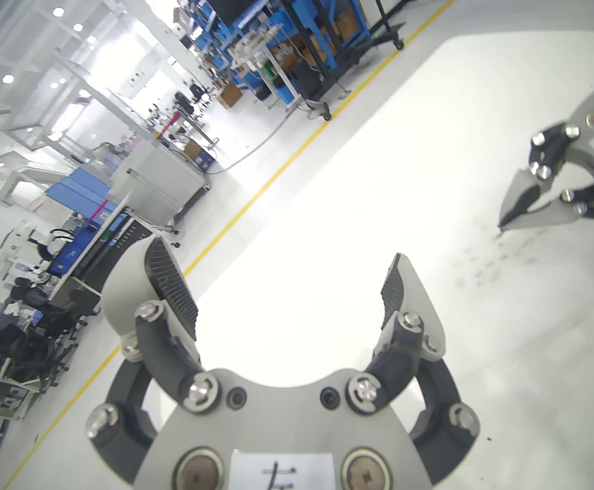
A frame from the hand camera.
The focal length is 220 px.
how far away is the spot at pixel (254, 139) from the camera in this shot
312 cm
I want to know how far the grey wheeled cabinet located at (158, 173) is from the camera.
279 cm
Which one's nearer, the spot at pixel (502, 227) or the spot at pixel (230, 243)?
the spot at pixel (502, 227)
